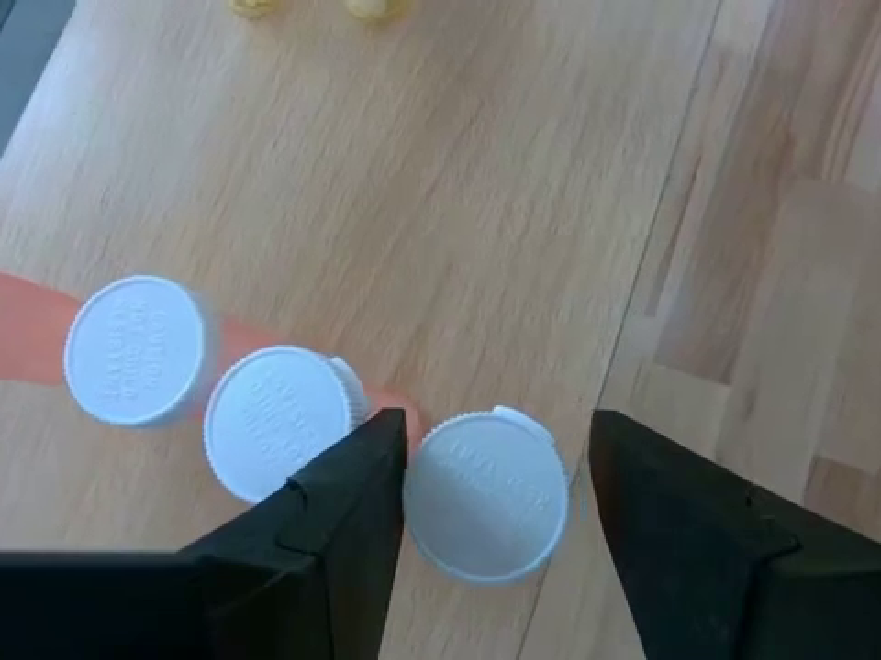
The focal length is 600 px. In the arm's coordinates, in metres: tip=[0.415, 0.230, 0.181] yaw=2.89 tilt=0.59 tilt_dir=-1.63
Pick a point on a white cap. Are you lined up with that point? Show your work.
White cap: pixel (485, 488)
Spot straight below the gripper: (510, 438)
Gap right in the image ≈ -0.003 m
Gap up in the image ≈ -0.009 m
Image right, in the arm's axes = (cos(yaw), sin(yaw)) = (cos(2.89), sin(2.89)) = (-0.969, 0.249)
Image up, in the arm's axes = (-sin(yaw), cos(yaw)) = (-0.249, -0.969)
Move = gap right * image right + gap up * image up = -0.003 * (-0.969, 0.249) + (-0.009) * (-0.249, -0.969) = (0.005, 0.008) m
New position = tip + move = (0.415, 0.230) + (0.005, 0.008) = (0.420, 0.238) m
Length of the move = sqrt(0.005^2 + 0.008^2) = 0.009 m
Lined up (within 0.02 m)? 0.009 < 0.02, so yes
